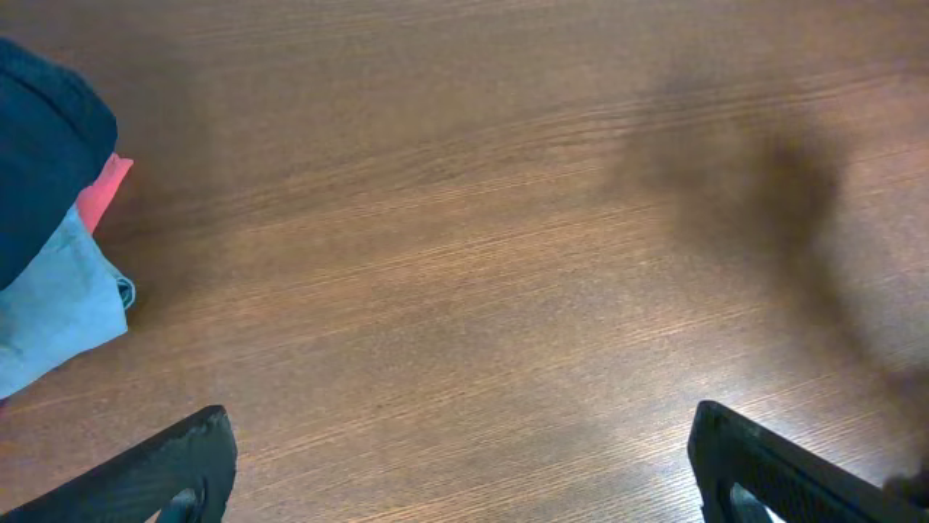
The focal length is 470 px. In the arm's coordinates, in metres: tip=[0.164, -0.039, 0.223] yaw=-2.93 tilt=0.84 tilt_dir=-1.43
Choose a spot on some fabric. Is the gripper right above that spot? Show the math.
Fabric: pixel (66, 302)
Going straight down, the gripper lands at: (436, 443)
Error right in the image ≈ -0.217 m
Error up in the image ≈ 0.073 m
Image right, in the arm's axes = (cos(yaw), sin(yaw)) = (cos(-2.93), sin(-2.93)) = (-0.978, -0.210)
Image up, in the arm's axes = (-sin(yaw), cos(yaw)) = (0.210, -0.978)
Move = error right × image right + error up × image up = -0.217 × (-0.978, -0.210) + 0.073 × (0.210, -0.978) = (0.228, -0.026) m
Target = tip + move = (0.164, -0.039) + (0.228, -0.026) = (0.392, -0.065) m
Length of the move = √(0.228² + (-0.026)²) = 0.229 m
Lined up (within 0.02 m)? 0.229 ≥ 0.02, so no
